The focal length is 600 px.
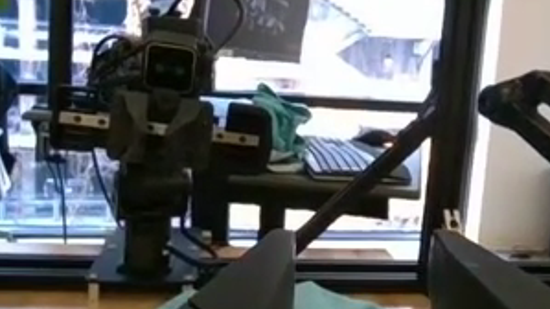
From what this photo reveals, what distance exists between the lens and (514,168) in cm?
333.0

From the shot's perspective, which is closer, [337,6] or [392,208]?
[392,208]

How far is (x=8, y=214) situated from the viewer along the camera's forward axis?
9.897ft

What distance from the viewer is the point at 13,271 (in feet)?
2.34

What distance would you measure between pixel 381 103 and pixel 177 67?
306.5cm

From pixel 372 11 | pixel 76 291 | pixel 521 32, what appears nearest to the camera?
pixel 76 291

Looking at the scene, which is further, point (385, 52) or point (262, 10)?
point (385, 52)

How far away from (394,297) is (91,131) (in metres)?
0.42

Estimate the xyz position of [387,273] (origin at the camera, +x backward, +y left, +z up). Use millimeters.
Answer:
(-771, -148, -155)

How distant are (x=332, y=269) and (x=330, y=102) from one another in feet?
9.06

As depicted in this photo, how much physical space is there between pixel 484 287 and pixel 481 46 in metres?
0.69

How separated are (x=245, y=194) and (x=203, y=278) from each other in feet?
1.21

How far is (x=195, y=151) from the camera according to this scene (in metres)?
0.52

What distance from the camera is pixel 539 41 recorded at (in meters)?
3.03

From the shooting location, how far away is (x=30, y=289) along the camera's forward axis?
70.8 cm

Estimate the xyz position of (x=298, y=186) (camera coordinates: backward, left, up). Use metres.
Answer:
(-1.065, -0.044, -0.057)

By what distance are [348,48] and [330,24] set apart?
174 millimetres

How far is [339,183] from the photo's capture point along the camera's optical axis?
105.5 centimetres

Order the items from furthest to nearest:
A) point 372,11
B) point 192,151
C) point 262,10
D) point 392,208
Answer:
point 372,11, point 262,10, point 392,208, point 192,151

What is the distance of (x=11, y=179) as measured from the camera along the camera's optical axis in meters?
3.01

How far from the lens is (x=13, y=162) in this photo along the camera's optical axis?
3.00m

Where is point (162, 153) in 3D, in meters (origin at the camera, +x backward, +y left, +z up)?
(-0.537, 0.099, 0.001)

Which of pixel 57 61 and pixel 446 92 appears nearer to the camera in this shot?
pixel 446 92
